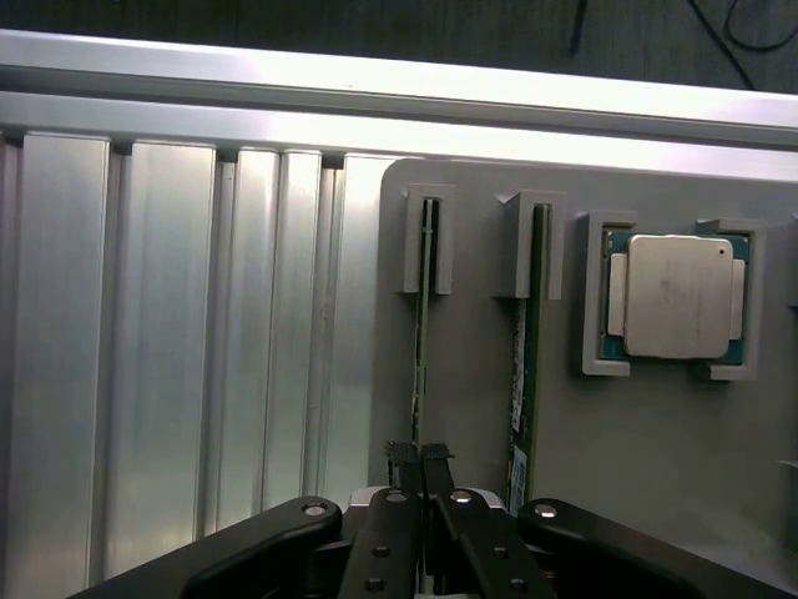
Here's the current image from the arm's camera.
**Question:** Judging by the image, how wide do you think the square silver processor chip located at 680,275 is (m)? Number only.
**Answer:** 0.038

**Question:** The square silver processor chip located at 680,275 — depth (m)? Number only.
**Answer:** 0.170

